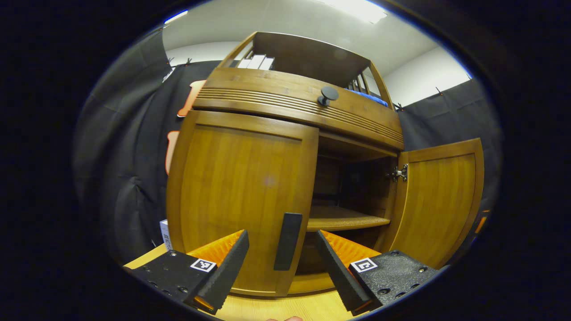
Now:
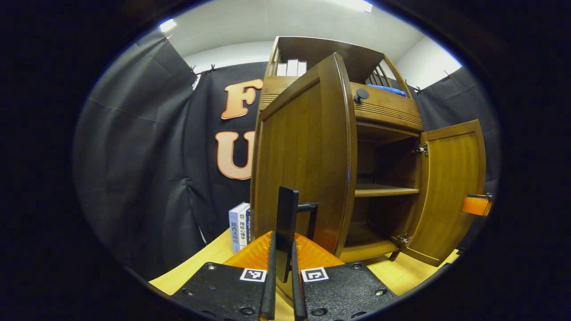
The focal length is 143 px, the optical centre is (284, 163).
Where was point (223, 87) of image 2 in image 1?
[189, 82]
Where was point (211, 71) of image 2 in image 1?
[186, 65]
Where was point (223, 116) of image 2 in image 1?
[179, 113]
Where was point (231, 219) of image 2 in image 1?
[163, 231]
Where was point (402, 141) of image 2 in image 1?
[375, 162]
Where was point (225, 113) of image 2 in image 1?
[182, 111]
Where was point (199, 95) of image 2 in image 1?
[165, 89]
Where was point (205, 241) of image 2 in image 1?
[154, 244]
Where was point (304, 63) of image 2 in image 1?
[271, 59]
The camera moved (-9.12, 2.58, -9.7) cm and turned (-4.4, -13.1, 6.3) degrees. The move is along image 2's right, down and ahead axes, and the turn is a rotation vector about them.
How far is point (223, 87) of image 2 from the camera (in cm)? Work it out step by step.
Same point in image 1: (189, 82)
Lens distortion: too large to triangulate
Depth ≈ 81.0 cm
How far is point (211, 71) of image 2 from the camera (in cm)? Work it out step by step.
Same point in image 1: (186, 65)
Lens distortion: too large to triangulate
Depth ≈ 82.3 cm
